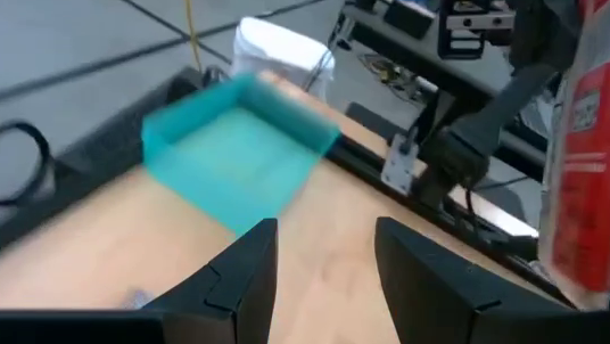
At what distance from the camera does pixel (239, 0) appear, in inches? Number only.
136.1
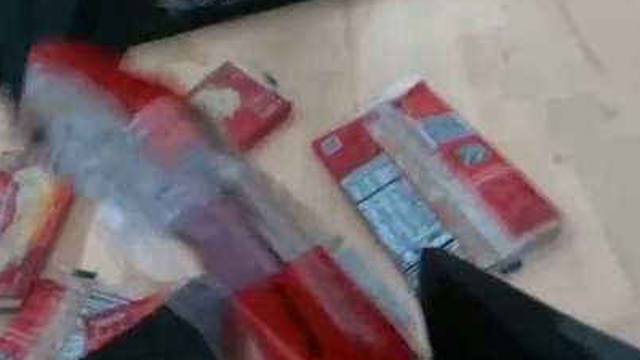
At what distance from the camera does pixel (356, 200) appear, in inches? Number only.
14.5
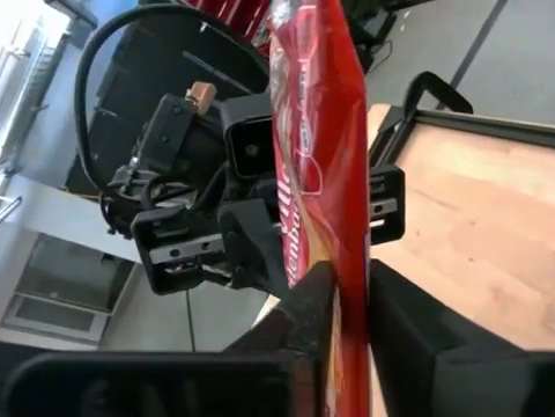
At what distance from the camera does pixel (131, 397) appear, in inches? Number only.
1.5
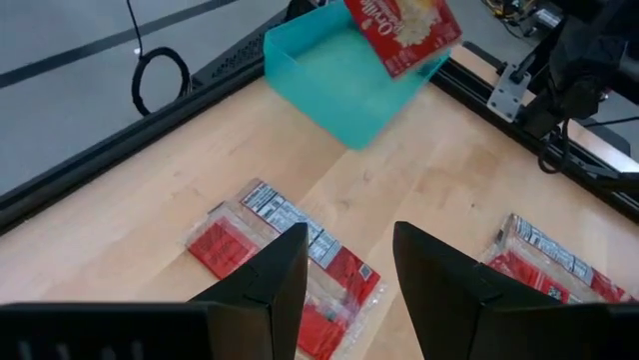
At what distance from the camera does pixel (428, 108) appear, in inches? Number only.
20.3
